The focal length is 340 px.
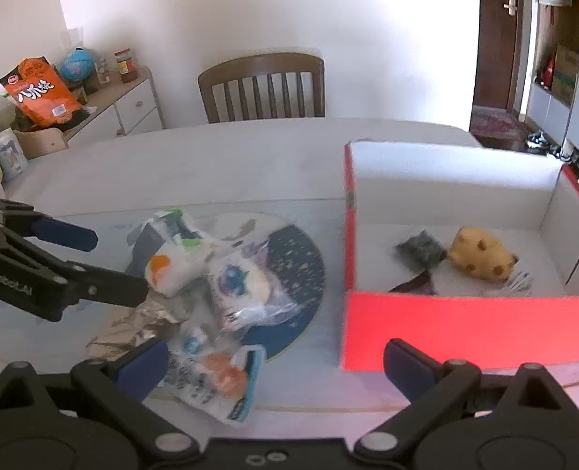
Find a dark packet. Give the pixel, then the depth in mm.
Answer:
(420, 247), 325 mm

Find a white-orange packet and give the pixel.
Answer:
[220, 383]

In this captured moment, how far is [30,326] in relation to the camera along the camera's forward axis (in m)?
0.313

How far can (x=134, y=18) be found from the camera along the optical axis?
967 mm

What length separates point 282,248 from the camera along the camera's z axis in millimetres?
385

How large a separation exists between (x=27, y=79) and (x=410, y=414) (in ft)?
3.108

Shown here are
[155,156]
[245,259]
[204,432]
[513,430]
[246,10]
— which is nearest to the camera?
[513,430]

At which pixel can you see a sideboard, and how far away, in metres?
[98, 105], 0.893 metres

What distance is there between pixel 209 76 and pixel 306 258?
36.16 inches

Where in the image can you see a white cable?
(519,281)

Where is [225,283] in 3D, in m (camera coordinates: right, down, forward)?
(-0.059, 0.044, 0.305)

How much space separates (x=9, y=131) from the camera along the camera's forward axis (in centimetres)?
60.2

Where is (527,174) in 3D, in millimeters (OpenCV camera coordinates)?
(272, -72, 315)

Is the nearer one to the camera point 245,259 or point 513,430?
point 513,430

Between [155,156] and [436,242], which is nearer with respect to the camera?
[436,242]

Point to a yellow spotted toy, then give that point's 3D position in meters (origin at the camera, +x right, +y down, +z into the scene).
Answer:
(479,259), at (0.187, 0.022, 0.296)

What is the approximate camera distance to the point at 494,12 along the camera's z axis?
1.821 m

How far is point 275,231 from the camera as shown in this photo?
41.1 cm

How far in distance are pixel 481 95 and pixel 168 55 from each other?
2405 mm

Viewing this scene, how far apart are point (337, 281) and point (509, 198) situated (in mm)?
231

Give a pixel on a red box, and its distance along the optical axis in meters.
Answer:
(467, 324), 0.198 meters

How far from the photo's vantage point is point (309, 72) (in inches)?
41.85

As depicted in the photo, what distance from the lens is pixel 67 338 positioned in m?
0.298
